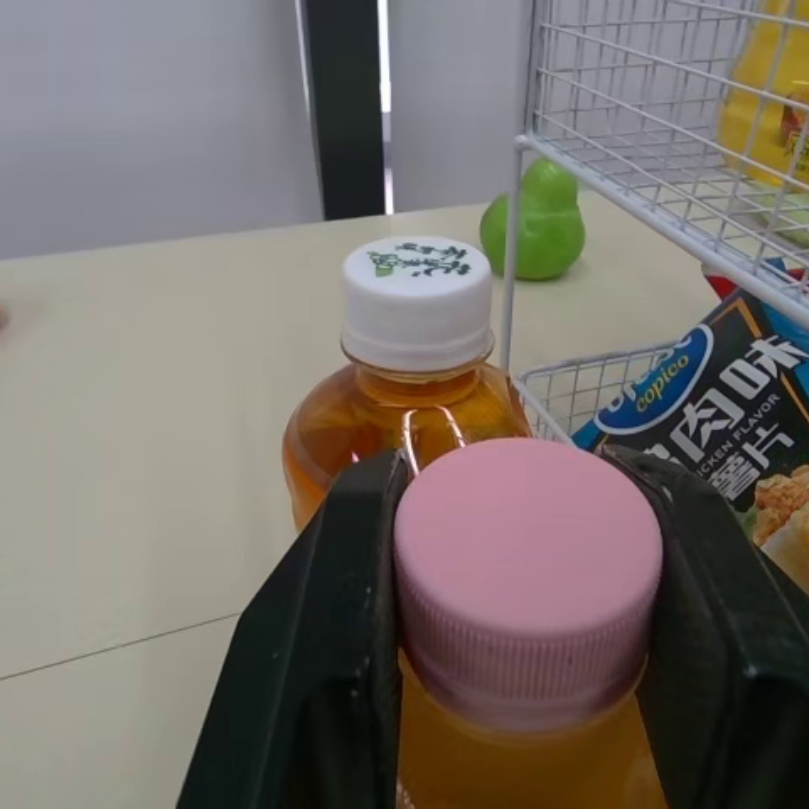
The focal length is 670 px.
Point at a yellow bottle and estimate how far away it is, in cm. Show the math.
Pixel: (530, 546)
Endpoints: (402, 626), (648, 623)
Apparent size = √((648 - 402)² + (626 - 623)²) = 246 px
Physical size ≈ 2.7 cm
Depth = focal length · physical size / apparent size = 670 · 2.7 / 246 = 7.4 cm
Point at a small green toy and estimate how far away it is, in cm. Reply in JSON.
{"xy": [551, 235], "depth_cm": 45.4}
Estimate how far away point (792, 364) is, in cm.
19.6
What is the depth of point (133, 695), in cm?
22.0
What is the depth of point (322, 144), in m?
0.679
